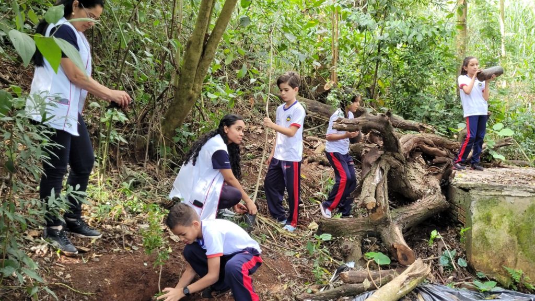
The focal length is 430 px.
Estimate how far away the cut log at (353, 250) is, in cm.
389.8
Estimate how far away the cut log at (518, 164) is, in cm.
652.0
